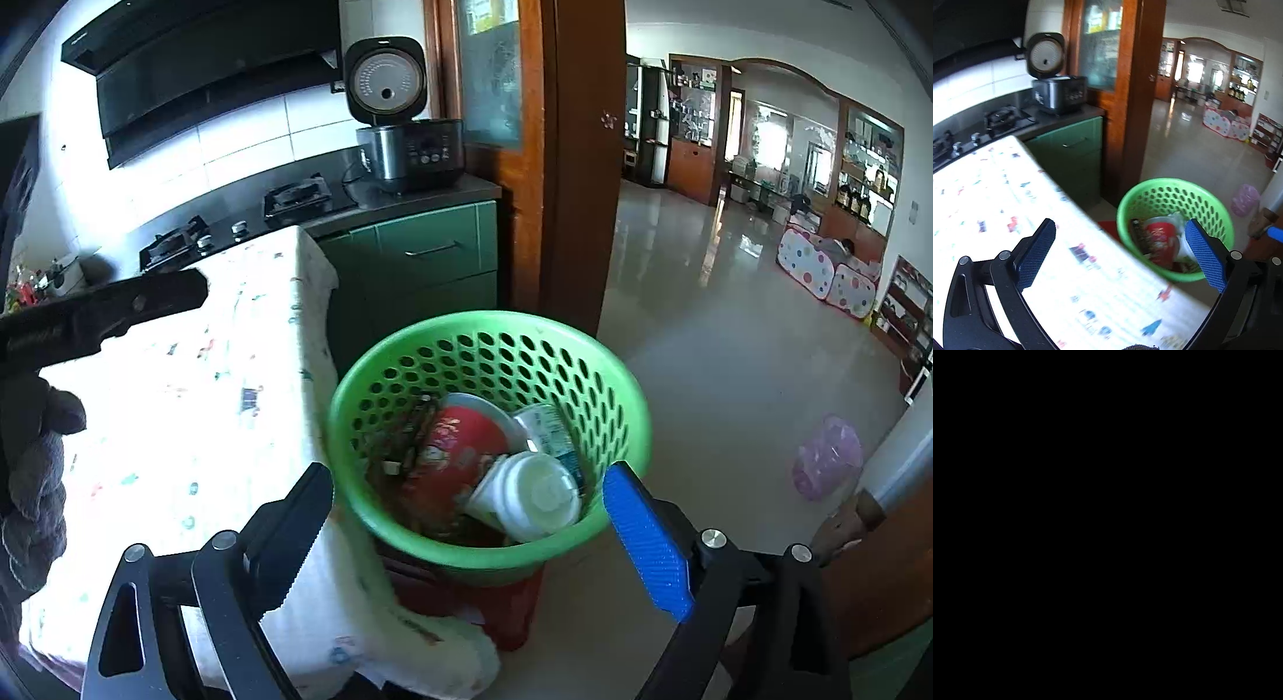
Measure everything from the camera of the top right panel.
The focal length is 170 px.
The camera depth at the cloth-covered table at (984, 194) is thirty-two centimetres.
The distance of the point at (1069, 305) from the cloth-covered table at (984, 194) is about thirty-one centimetres.
From the point at (1176, 100) to the point at (1030, 63) it is five hundred thirteen centimetres.
Comparing the point at (1030, 63) and the point at (1069, 305), the smaller distance from the camera belongs to the point at (1069, 305).
Between the point at (1105, 191) and the point at (995, 151), the one that comes first in depth is the point at (995, 151).
